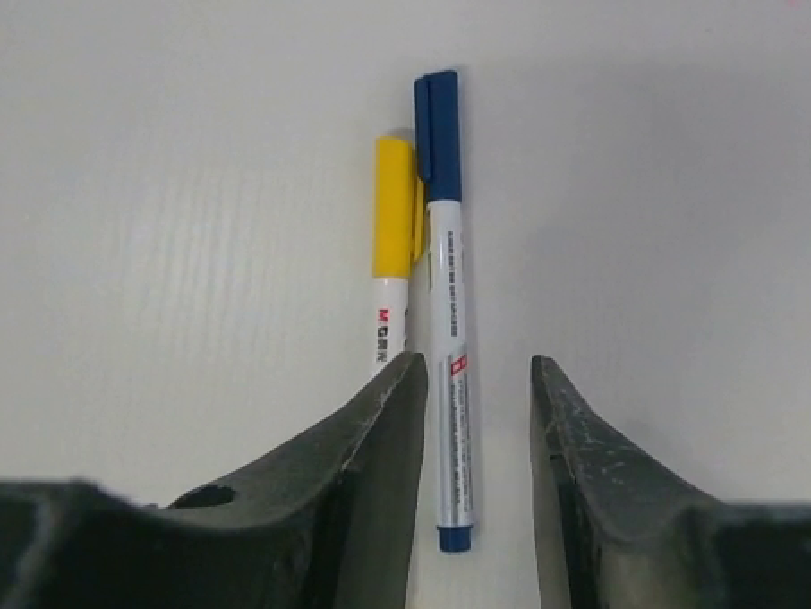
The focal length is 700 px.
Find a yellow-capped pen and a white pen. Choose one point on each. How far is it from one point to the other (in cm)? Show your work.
Yellow-capped pen: pixel (398, 194), depth: about 20.6 cm
White pen: pixel (434, 94), depth: about 21.1 cm
Difference across the image: about 3.2 cm
Depth difference = 21.1 - 20.6 = 0.5 cm
Total distance = sqrt(difference across the image^2 + depth difference^2) = sqrt(3.2^2 + 0.5^2) = 3.2 cm
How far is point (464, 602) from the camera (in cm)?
19.8
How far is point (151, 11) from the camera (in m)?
0.22
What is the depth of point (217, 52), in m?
0.22
